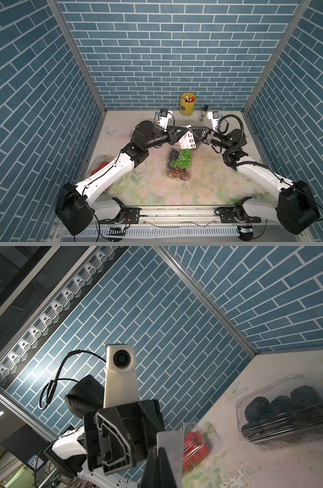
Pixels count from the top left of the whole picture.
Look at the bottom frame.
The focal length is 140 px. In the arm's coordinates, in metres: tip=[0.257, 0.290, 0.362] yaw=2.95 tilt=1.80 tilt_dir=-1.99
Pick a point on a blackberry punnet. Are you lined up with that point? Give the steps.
Blackberry punnet: pixel (284, 411)
Where the gripper would land if it went straight down: (174, 471)
Offset right in the image ≈ 0.174 m
Offset up in the image ≈ 0.237 m
Image right, in the arm's axes = (cos(yaw), sin(yaw)) = (cos(2.95), sin(2.95)) = (-0.982, 0.190)
Image up, in the arm's axes = (-sin(yaw), cos(yaw)) = (-0.190, -0.982)
Move = offset right · image right + offset up · image up = 0.174 · (-0.982, 0.190) + 0.237 · (-0.190, -0.982) = (-0.216, -0.200) m
Goal = tip + move = (0.257, 0.290) + (-0.216, -0.200) = (0.041, 0.090) m
Length of the move = √((-0.216)² + (-0.200)²) = 0.294 m
Lined up (within 0.02 m)? 0.294 ≥ 0.02, so no
